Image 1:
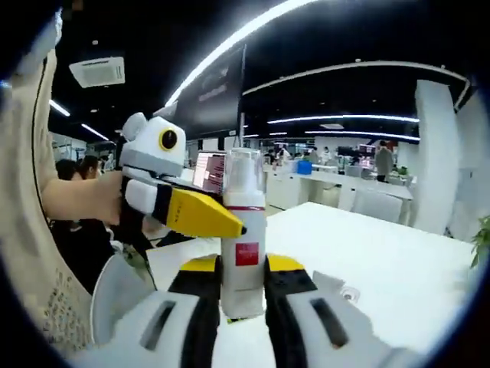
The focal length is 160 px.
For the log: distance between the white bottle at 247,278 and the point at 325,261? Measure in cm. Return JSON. {"result_cm": 54}
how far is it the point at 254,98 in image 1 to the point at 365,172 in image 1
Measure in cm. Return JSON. {"result_cm": 360}
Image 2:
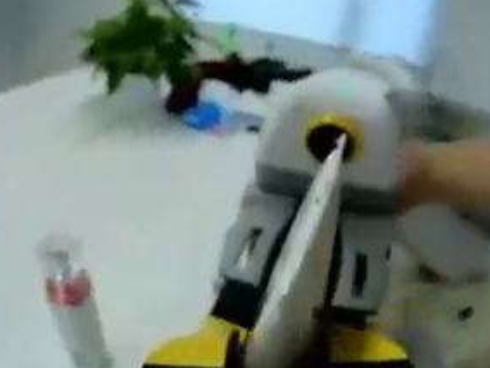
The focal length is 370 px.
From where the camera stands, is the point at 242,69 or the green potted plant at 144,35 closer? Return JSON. {"result": "green potted plant at 144,35"}
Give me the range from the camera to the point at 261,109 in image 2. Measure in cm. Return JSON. {"result_cm": 119}
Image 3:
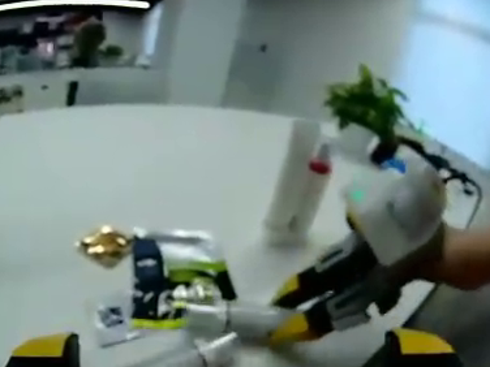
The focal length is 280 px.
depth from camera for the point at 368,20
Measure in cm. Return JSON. {"result_cm": 216}
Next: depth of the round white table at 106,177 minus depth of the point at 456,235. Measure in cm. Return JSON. {"result_cm": 28}
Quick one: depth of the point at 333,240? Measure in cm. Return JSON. {"result_cm": 46}
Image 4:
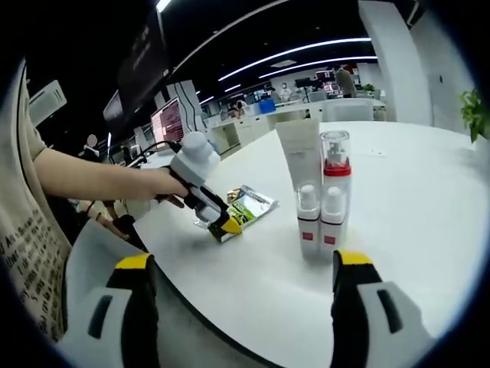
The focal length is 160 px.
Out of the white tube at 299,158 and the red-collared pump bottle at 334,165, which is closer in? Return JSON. {"result": "red-collared pump bottle"}
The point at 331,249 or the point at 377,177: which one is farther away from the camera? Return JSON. {"result": "point at 377,177"}
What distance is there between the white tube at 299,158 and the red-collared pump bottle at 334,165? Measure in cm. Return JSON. {"result_cm": 5}
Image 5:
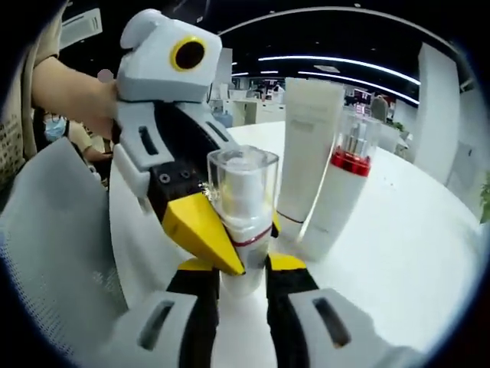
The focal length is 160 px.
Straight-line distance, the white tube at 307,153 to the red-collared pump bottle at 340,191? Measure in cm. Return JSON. {"result_cm": 5}
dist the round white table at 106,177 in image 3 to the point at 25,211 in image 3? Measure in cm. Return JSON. {"result_cm": 17}
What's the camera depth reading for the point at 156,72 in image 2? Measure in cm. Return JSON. {"result_cm": 89}
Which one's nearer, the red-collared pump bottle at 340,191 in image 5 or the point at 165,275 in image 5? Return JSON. {"result": "red-collared pump bottle at 340,191 in image 5"}
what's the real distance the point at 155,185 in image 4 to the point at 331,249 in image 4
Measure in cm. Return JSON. {"result_cm": 26}
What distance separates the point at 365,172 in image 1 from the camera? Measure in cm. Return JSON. {"result_cm": 333}
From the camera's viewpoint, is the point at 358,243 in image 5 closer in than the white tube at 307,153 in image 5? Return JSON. {"result": false}
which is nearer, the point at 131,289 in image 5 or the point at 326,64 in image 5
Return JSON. {"result": "point at 131,289 in image 5"}
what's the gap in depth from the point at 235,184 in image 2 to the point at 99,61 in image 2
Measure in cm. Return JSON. {"result_cm": 15}
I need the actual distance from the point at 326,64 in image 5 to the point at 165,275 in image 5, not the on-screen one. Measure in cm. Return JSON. {"result_cm": 597}
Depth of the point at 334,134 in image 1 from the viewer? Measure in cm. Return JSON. {"result_cm": 490}
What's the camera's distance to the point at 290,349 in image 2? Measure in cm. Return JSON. {"result_cm": 10}
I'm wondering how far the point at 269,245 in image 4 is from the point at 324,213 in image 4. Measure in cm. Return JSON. {"result_cm": 13}
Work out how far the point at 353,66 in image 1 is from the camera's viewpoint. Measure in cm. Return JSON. {"result_cm": 155}
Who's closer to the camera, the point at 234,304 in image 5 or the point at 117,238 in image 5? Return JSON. {"result": "point at 234,304 in image 5"}
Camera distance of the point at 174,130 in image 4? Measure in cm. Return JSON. {"result_cm": 64}
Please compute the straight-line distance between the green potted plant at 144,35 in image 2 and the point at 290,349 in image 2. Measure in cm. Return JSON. {"result_cm": 98}
